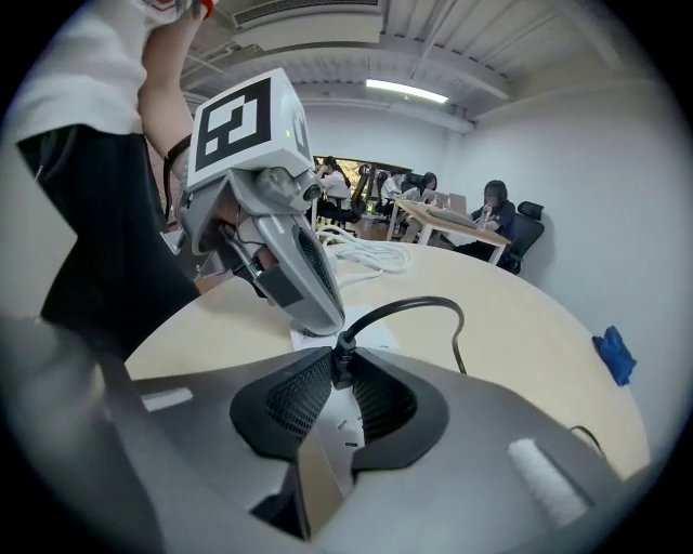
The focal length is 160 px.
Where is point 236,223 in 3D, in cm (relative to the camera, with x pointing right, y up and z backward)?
(-7.1, 3.2, -8.9)

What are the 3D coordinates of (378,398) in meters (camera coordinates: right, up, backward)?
(0.016, -0.069, -0.076)

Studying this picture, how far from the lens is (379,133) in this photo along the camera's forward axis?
248.1 centimetres

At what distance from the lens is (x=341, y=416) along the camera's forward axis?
4.05 inches

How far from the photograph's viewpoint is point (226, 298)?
0.614ft

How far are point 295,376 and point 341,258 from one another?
23.9 cm

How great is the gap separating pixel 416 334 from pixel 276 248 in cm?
18.8

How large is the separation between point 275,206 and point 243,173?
29mm

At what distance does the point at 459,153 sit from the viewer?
6.795ft

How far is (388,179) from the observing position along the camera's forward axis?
2.623m

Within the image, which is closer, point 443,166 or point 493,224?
point 493,224

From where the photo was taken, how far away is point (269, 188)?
8.5 cm

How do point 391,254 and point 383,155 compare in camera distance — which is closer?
point 391,254

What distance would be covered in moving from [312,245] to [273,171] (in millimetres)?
70

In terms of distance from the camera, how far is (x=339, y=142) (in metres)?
2.679

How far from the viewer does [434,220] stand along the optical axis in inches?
34.06

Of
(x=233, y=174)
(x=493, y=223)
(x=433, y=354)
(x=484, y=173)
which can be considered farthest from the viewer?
(x=484, y=173)

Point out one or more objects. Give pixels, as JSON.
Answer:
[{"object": "black cord", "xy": [431, 301]}]
